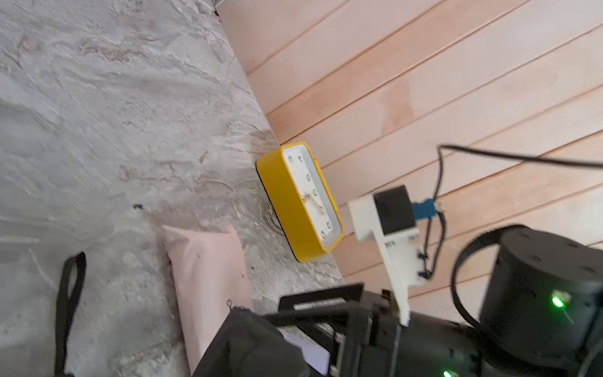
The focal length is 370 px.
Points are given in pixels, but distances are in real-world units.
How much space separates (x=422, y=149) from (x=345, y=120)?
5.01 inches

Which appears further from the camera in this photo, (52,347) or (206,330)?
(206,330)

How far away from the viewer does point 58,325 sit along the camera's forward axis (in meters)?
0.224

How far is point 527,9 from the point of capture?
487mm

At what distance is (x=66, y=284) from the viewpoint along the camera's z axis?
0.235m

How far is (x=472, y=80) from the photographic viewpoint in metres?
0.530

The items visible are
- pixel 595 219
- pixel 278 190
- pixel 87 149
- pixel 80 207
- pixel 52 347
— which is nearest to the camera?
pixel 52 347

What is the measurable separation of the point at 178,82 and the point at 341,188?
1.062 ft

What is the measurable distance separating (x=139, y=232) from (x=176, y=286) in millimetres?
52

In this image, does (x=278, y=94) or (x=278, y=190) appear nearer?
(x=278, y=190)

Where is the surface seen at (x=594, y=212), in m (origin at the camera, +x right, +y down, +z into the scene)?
(0.406, 0.032, 0.527)

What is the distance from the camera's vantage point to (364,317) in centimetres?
23.8

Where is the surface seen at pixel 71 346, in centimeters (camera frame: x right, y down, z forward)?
(-14.4, 9.3, 22.7)

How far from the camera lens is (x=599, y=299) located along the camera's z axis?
0.683 feet

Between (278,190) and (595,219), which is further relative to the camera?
(595,219)

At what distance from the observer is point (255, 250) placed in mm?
421

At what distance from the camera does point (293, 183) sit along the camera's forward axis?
1.541 ft

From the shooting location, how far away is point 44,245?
0.772 ft

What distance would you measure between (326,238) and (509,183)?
28.8cm

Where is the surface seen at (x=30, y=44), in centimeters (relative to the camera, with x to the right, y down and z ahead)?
(-20.6, -10.2, 27.8)

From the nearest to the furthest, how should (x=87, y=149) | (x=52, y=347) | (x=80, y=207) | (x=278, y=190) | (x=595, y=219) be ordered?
(x=52, y=347) < (x=80, y=207) < (x=87, y=149) < (x=278, y=190) < (x=595, y=219)

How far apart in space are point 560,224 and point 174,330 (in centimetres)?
54.0

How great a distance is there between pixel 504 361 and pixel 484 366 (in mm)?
14
